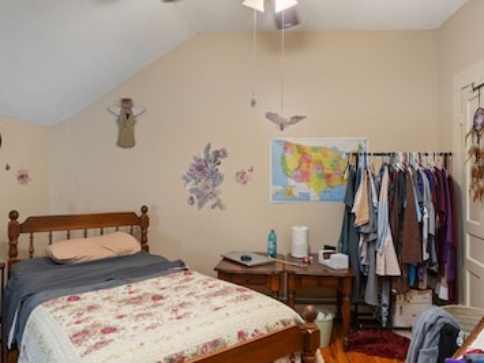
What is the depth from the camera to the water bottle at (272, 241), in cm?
325.4
